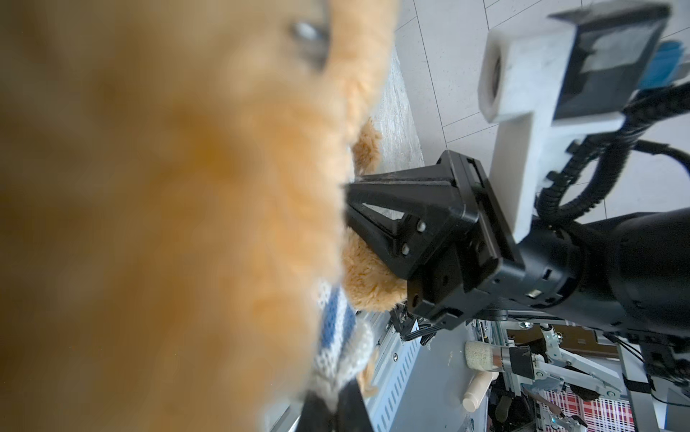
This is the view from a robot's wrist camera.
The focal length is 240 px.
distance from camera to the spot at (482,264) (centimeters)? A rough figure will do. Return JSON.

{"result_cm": 13}

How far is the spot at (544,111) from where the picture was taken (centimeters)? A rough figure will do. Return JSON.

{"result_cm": 10}

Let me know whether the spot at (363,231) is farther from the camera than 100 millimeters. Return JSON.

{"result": true}

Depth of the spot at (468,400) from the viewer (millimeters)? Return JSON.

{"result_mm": 541}

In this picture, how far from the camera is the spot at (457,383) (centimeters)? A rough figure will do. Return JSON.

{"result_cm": 53}

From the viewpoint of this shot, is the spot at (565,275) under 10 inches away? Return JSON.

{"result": true}

